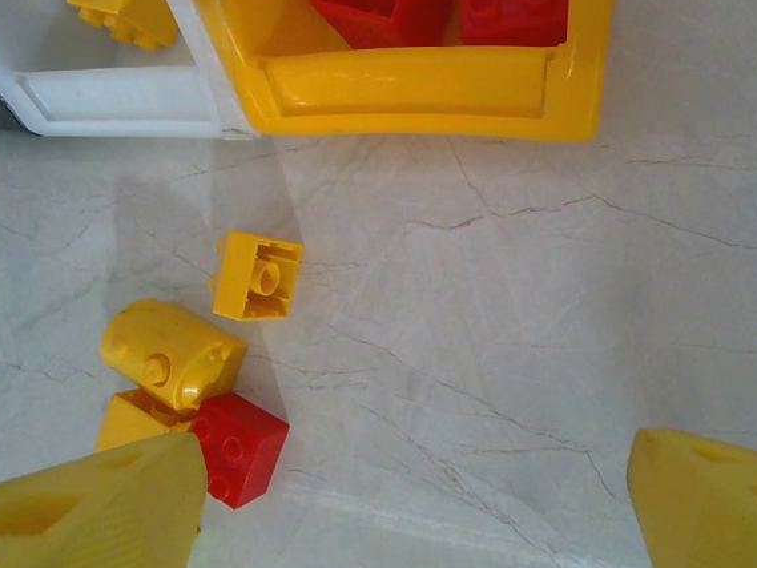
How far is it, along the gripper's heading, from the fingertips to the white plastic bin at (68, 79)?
0.150 metres.

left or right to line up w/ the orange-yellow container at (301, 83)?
Left.

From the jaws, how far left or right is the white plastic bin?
Left: 0.138 metres.

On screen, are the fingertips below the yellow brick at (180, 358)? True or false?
True.

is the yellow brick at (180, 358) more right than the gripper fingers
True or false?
False.

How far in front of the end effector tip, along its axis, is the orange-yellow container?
0.113 metres.

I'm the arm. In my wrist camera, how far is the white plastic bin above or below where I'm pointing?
Up: 0.046 metres.

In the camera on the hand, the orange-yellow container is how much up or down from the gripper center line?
Up: 0.049 metres.

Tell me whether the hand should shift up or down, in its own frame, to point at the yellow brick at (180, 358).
Down.

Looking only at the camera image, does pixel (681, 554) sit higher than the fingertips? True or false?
False.

